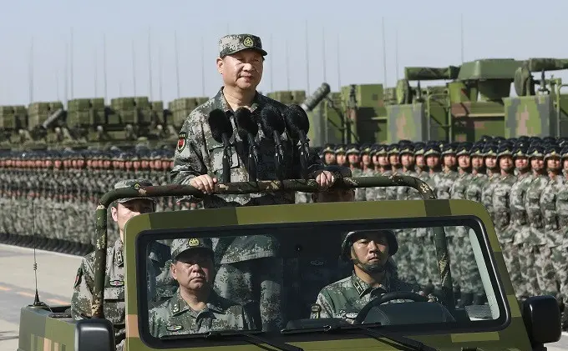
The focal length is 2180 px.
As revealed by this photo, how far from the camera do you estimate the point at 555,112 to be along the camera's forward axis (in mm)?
33274

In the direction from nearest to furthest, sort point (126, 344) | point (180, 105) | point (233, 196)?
1. point (126, 344)
2. point (233, 196)
3. point (180, 105)

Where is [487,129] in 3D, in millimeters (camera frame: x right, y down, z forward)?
(3539, -799, 37971)

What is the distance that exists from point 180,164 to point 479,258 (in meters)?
2.00

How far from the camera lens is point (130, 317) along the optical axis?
7.15 m

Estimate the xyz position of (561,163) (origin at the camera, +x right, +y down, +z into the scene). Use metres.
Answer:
(2.49, -0.10, 19.54)

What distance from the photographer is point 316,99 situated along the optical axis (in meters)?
47.6

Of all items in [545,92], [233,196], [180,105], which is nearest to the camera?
[233,196]

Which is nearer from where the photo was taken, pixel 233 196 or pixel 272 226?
pixel 272 226

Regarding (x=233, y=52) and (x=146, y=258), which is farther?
(x=233, y=52)

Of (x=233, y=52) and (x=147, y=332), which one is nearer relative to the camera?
(x=147, y=332)

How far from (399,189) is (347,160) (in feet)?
12.4

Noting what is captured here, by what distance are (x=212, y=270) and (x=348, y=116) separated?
35.3 metres

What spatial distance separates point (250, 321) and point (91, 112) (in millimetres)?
51685

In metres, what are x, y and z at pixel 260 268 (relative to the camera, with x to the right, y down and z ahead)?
(-0.08, 0.32, 7.48)

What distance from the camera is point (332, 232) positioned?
748cm

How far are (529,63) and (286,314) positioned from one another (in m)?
29.9

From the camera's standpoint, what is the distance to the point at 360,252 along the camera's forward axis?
7.57 metres

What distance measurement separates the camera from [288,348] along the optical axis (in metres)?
7.01

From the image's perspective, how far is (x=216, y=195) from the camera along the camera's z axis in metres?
8.76

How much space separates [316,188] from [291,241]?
0.86 meters

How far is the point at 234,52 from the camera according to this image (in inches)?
361

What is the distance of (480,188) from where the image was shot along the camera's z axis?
21.2 metres
